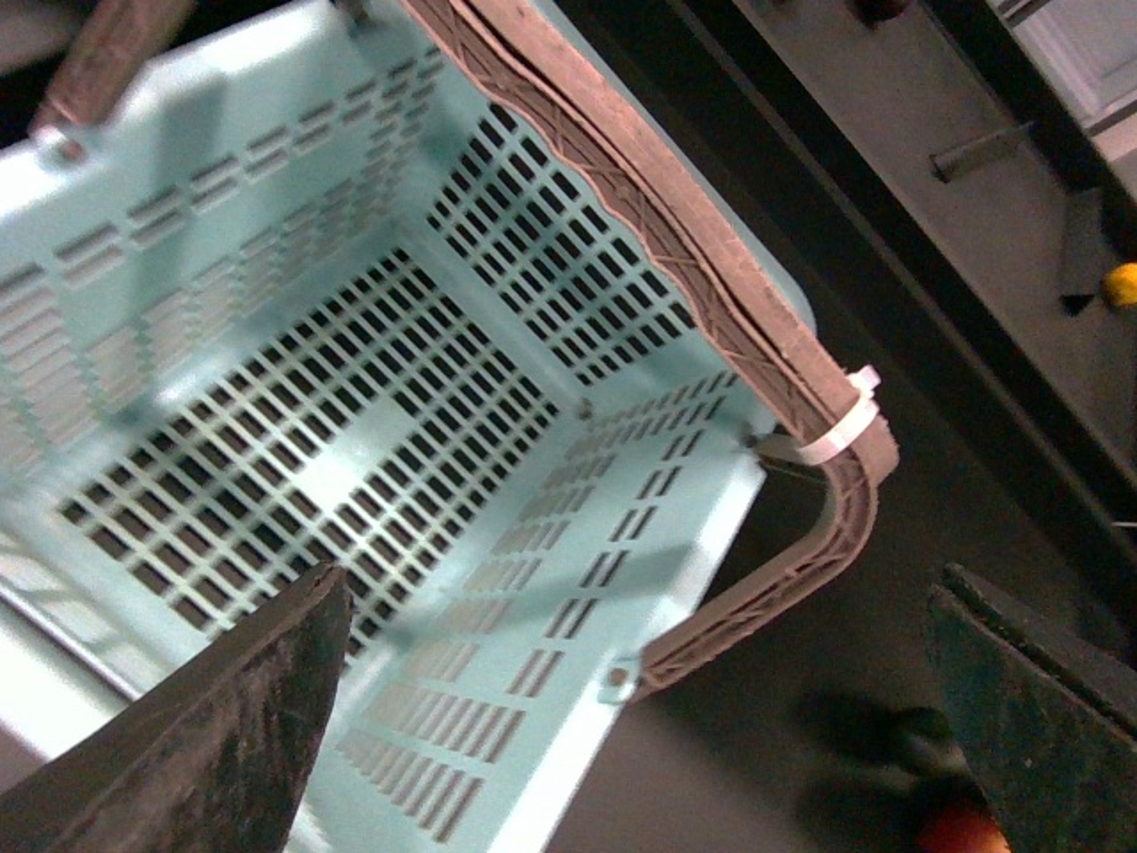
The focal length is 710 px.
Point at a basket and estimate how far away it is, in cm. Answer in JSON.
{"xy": [397, 324], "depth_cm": 48.7}
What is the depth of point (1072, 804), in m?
0.075
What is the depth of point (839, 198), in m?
0.739
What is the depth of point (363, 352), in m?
0.469
